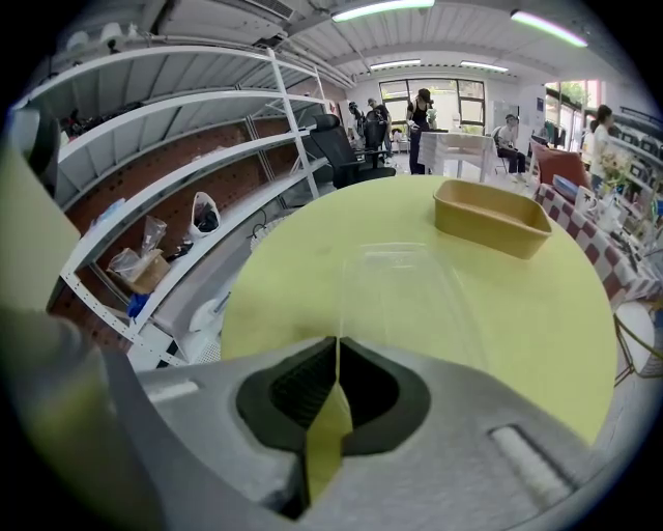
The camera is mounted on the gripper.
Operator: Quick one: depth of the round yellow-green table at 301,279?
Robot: 20.3 cm.
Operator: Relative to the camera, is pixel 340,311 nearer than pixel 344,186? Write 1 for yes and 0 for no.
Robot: 1
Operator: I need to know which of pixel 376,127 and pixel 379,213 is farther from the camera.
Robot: Pixel 376,127.
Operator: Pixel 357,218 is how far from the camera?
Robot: 28.1 cm.
